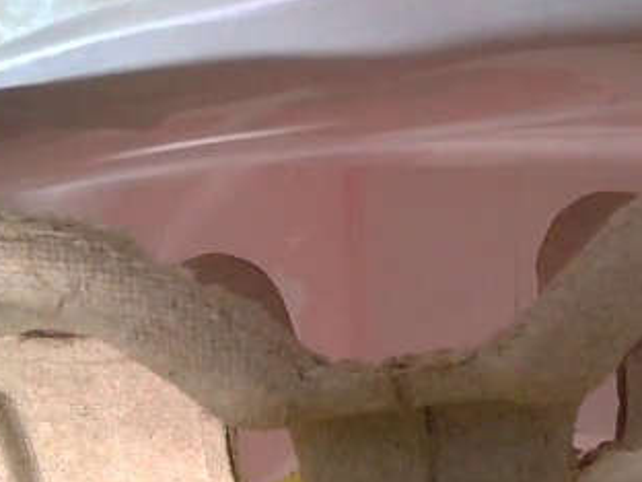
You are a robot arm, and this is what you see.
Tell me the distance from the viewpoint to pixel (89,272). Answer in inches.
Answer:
approximately 2.5 inches
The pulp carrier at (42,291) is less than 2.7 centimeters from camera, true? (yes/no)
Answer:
no
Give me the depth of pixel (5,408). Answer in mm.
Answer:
approximately 101 millimeters
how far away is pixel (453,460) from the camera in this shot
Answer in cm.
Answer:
approximately 6.7 centimeters
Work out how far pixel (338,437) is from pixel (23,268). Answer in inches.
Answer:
approximately 1.1 inches
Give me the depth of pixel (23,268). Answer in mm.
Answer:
approximately 64 millimeters
